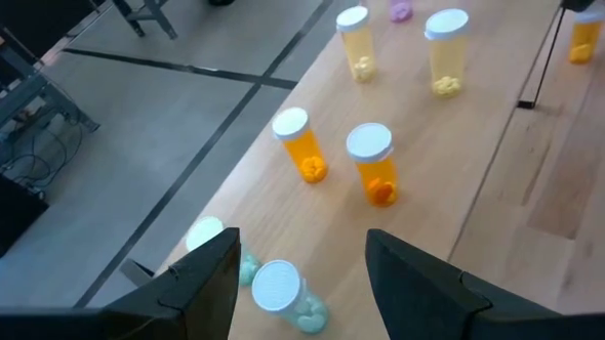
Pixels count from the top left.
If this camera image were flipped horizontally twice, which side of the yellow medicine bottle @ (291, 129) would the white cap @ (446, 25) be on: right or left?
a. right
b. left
a. right
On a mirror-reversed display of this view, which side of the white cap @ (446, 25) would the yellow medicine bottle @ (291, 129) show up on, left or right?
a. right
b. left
a. right
